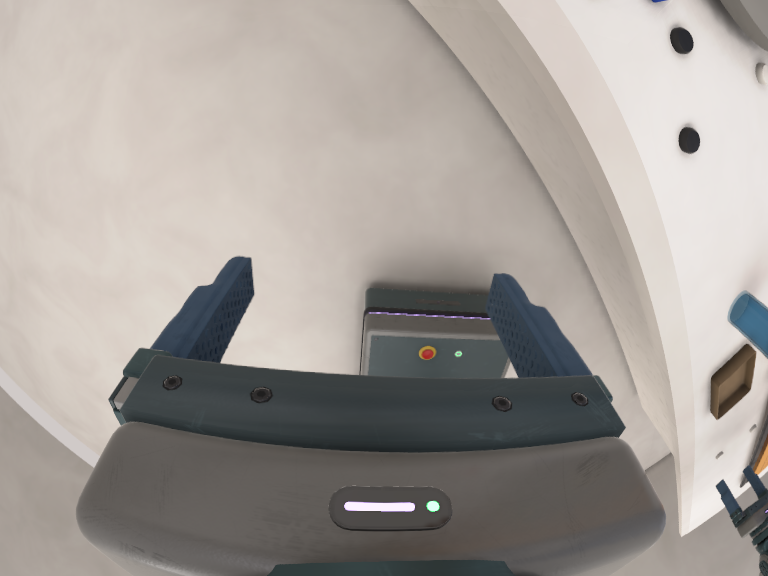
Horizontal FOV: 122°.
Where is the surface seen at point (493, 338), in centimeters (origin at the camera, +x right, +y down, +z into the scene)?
(30.5, 14.1, 96.7)

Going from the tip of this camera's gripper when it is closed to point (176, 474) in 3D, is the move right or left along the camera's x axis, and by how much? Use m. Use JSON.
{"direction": "left", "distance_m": 0.029}

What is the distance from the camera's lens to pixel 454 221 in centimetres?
107.0

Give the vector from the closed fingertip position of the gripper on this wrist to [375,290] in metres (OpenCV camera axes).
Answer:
(-0.021, 0.010, 0.955)

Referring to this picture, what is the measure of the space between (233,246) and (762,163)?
1.245 meters

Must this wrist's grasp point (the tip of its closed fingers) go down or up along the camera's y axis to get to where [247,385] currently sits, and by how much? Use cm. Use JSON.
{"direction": "down", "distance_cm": 2.2}

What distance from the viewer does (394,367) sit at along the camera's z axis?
1.001m

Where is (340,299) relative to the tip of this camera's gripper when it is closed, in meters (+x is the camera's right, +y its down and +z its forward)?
(-0.139, 0.040, 1.025)

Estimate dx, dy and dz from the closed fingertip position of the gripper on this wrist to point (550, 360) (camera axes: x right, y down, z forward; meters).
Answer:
(0.059, 0.026, -0.057)

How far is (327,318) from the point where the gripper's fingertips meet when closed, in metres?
1.082

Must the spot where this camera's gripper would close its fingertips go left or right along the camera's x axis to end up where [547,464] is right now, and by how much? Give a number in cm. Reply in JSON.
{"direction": "right", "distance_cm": 3.5}

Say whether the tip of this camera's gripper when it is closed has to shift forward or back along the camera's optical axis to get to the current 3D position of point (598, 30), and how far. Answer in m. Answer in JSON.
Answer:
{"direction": "forward", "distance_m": 0.020}

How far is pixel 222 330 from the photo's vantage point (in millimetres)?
121

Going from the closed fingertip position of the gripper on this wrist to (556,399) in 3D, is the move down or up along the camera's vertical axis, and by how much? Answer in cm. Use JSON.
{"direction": "down", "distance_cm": 2.8}

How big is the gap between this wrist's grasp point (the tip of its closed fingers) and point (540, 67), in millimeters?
201

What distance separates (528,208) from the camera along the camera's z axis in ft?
3.454

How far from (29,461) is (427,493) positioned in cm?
300.9

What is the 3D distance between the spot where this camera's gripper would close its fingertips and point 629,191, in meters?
0.239

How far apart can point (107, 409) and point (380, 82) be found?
2.023 meters

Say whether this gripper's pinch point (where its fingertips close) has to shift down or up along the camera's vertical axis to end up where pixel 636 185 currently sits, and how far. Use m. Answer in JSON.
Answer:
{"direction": "up", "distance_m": 0.084}
